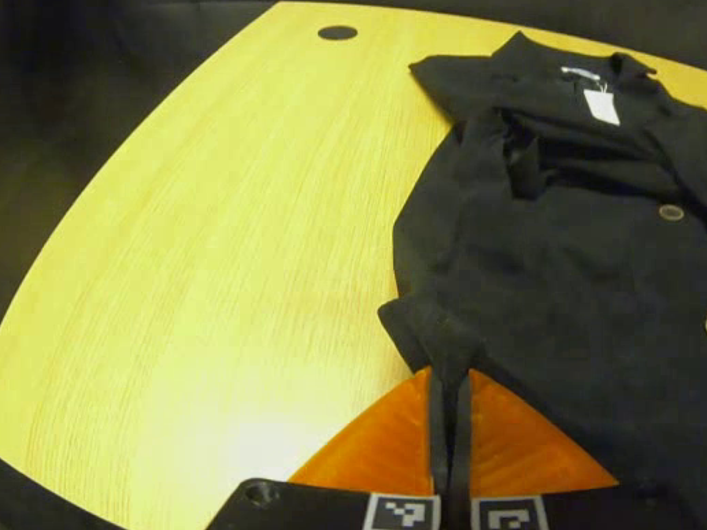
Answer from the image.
[INFO] the spot at (472, 214) camera distance (inches): 9.7
[INFO] depth of the spot at (393, 499) (inches): 3.1
[INFO] measured depth of the spot at (147, 193) (inches): 12.0
[INFO] the spot at (461, 451) distance from viewpoint (inches): 3.9
[INFO] the spot at (136, 355) vs the spot at (88, 244) nearer camera: spot at (136, 355)
